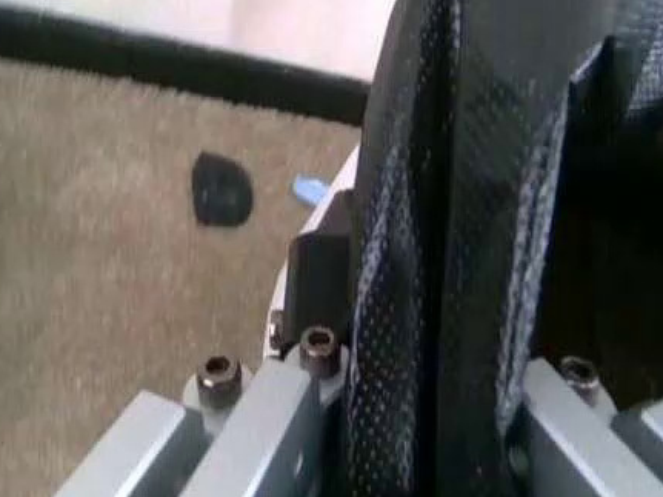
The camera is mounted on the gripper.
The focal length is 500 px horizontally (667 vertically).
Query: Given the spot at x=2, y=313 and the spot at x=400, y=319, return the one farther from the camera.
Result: spot at x=2, y=313
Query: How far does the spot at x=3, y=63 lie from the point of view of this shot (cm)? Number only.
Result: 43.4
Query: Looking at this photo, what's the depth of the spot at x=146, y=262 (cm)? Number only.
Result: 43.2
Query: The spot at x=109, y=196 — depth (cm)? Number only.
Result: 43.8
